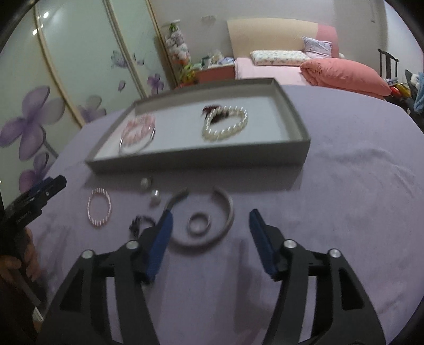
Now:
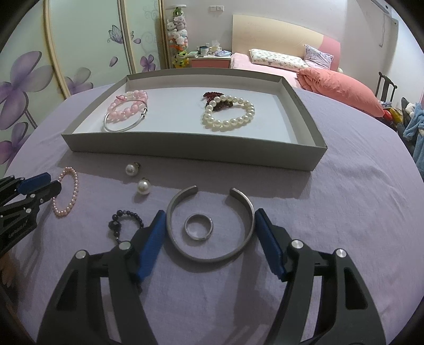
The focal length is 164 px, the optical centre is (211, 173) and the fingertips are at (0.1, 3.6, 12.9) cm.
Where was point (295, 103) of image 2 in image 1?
[285, 101]
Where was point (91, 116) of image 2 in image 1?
[108, 142]
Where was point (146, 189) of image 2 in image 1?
[158, 197]
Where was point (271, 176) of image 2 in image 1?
[262, 174]
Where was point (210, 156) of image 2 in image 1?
[207, 165]
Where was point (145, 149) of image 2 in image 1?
[155, 166]
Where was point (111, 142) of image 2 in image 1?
[127, 162]
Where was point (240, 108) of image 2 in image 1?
[235, 116]
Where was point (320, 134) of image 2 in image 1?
[305, 128]
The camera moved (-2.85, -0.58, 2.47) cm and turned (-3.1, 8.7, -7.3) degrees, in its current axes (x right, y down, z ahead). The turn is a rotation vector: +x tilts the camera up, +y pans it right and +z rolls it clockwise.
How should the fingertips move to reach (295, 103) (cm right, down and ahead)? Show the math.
In image 1: (285, 101)
Lens distortion: too large to triangulate
Estimated depth ~ 19.7 cm
Right of the camera ~ 12.1 cm
Down from the camera ~ -10.1 cm
Offset = (right, down, depth) - fingertips = (12.1, -10.1, 19.7) - (0.1, 3.6, 12.9) = (12.0, -13.7, 6.8) cm
Between the fingers? no
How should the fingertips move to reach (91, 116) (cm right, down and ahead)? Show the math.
In image 1: (108, 142)
Lens distortion: too large to triangulate
Estimated depth ~ 20.7 cm
Right of the camera ~ -20.2 cm
Down from the camera ~ -9.5 cm
Offset = (right, down, depth) - fingertips = (-20.2, -9.5, 20.7) - (0.1, 3.6, 12.9) = (-20.3, -13.1, 7.8) cm
Between the fingers? no
